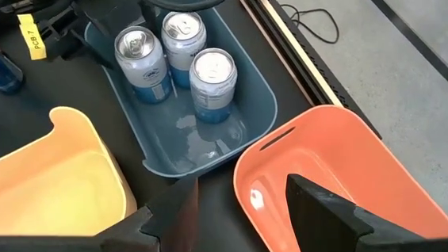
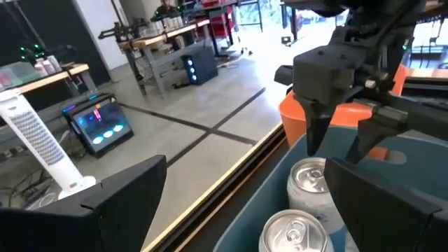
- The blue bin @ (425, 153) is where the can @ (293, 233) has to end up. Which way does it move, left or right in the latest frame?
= right
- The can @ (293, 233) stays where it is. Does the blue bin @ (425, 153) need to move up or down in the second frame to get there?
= down
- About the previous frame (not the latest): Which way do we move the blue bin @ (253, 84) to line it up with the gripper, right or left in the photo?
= left
